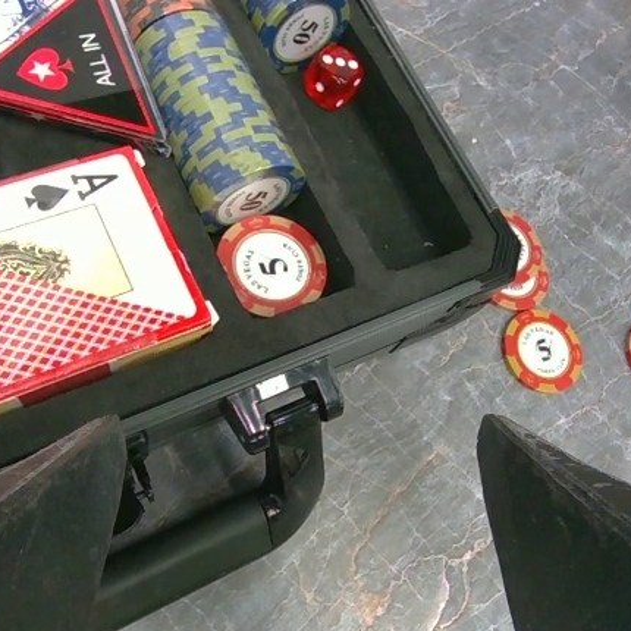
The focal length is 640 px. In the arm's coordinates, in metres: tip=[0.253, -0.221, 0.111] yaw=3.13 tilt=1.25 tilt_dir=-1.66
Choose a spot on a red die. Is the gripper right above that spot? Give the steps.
Red die: pixel (336, 69)
Going straight down, the gripper lands at: (252, 485)
Gap right in the image ≈ 0.025 m
Gap up in the image ≈ 0.159 m
Image right, in the arm's axes = (cos(yaw), sin(yaw)) = (cos(3.13), sin(3.13)) = (-1.000, 0.012)
Image up, in the arm's axes = (-sin(yaw), cos(yaw)) = (-0.012, -1.000)
Move = gap right × image right + gap up × image up = 0.025 × (-1.000, 0.012) + 0.159 × (-0.012, -1.000) = (-0.027, -0.159) m
New position = tip + move = (0.253, -0.221) + (-0.027, -0.159) = (0.226, -0.380) m
Distance to move = √((-0.027)² + (-0.159)²) = 0.161 m
Lined up (within 0.02 m)? 0.161 ≥ 0.02, so no
